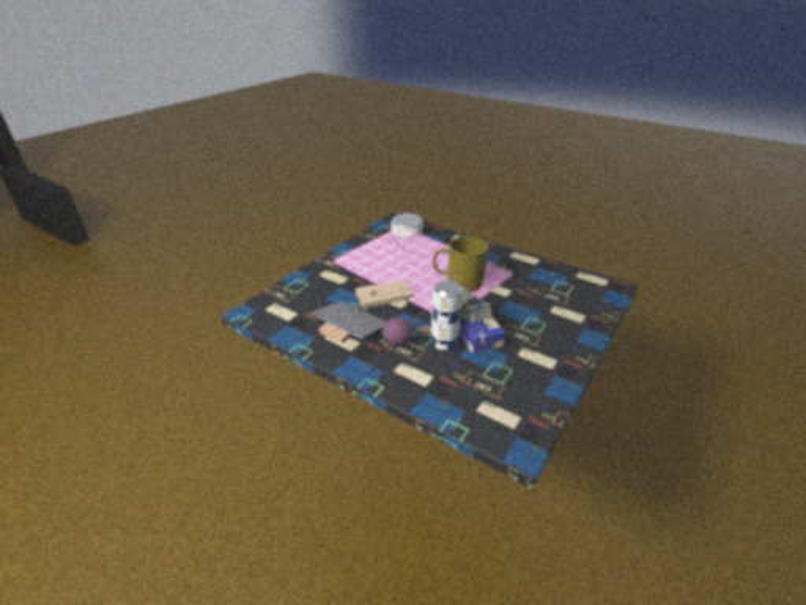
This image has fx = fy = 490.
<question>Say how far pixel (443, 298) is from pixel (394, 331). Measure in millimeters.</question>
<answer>117 mm.</answer>
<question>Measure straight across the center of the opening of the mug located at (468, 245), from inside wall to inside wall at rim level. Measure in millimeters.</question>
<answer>81 mm.</answer>
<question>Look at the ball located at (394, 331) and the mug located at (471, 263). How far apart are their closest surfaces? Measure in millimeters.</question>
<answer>195 mm.</answer>
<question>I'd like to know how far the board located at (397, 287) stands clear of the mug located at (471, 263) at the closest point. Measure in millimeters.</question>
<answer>71 mm.</answer>
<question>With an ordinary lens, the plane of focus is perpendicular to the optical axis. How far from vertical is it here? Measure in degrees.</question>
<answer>35°.</answer>
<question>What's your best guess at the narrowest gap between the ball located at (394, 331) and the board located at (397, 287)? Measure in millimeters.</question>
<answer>105 mm.</answer>
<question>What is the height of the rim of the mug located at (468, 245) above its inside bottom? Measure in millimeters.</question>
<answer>97 mm.</answer>
